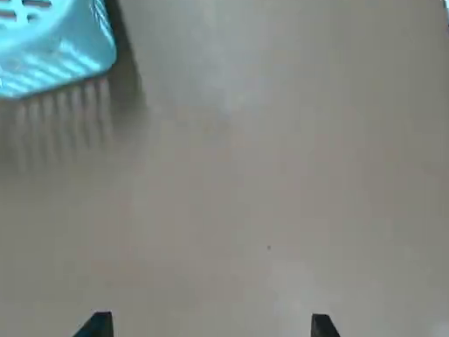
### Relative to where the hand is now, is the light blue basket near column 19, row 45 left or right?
My answer: left.

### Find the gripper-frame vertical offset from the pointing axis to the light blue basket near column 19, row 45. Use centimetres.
Shift 16.2 cm up.

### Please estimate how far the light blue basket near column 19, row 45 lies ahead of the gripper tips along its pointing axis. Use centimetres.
Something like 12.4 cm.

